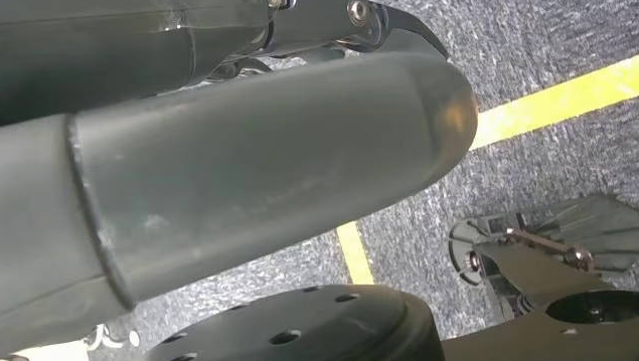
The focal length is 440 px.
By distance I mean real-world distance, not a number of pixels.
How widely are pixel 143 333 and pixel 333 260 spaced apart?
30.12 inches

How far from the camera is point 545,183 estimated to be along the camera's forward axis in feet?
1.790

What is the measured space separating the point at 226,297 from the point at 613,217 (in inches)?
30.96

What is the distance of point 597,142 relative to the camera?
0.507 metres

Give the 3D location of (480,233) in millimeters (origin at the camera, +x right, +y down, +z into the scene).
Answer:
(222, 73, 599)

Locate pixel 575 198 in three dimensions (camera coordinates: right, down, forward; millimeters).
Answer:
(310, 22, 523)

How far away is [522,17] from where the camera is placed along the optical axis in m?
0.541

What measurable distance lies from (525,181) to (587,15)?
8.18 inches

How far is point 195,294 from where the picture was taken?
3.556 feet

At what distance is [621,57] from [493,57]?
0.141m

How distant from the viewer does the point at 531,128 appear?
549mm

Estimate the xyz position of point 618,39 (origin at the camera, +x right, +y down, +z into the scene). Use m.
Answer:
(0.338, -0.159, 0.485)

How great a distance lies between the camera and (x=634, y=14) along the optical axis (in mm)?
474

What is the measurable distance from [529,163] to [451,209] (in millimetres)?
126

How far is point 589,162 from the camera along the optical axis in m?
0.515

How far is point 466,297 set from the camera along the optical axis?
0.634 m

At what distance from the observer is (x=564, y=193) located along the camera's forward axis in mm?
534

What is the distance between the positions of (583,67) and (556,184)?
142 millimetres
